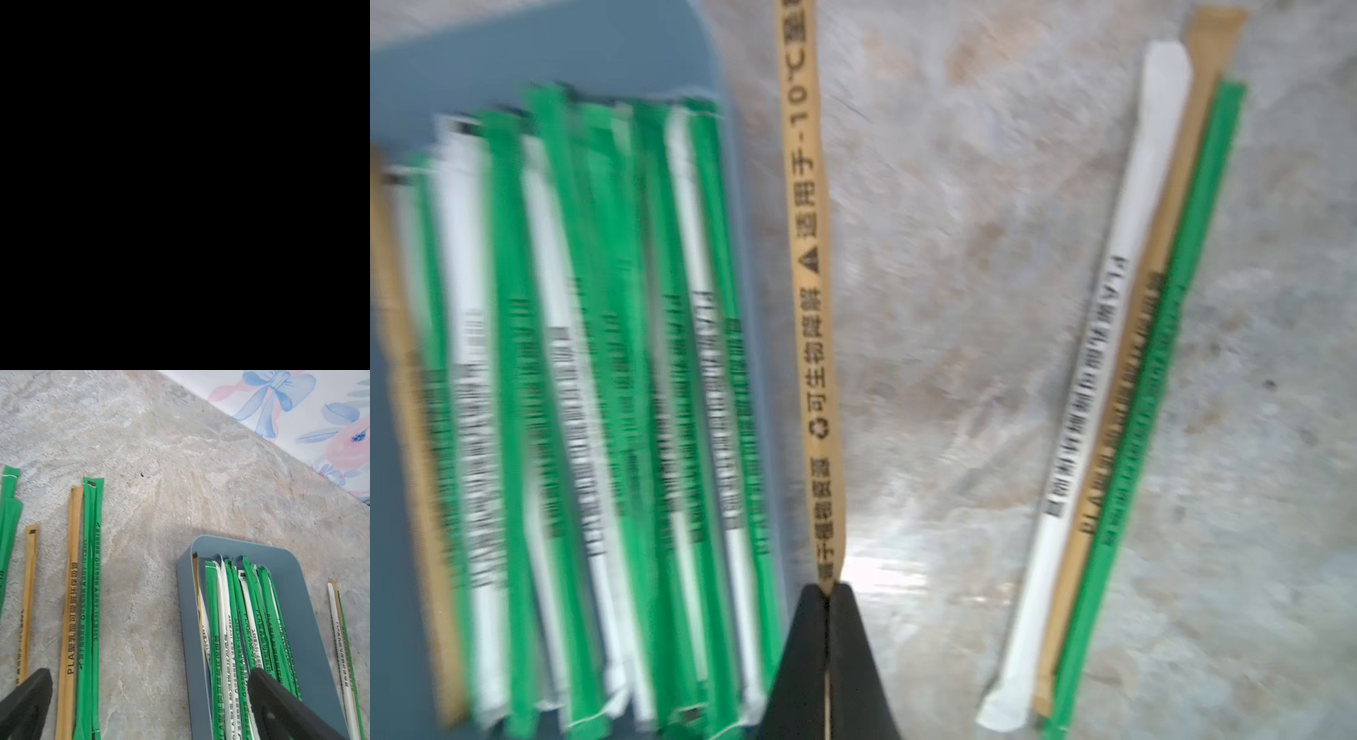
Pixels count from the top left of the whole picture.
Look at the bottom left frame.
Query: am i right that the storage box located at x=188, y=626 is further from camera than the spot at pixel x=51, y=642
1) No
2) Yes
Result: 2) Yes
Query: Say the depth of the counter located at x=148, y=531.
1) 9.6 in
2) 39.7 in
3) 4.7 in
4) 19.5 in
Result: 1) 9.6 in
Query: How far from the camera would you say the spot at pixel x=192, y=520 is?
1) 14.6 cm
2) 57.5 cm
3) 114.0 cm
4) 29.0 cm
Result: 4) 29.0 cm
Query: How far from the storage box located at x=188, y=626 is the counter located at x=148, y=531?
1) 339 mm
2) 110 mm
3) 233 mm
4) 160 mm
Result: 2) 110 mm
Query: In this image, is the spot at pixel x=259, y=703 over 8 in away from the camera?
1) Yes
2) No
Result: 2) No
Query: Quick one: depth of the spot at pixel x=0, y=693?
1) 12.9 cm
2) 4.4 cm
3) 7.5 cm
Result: 1) 12.9 cm
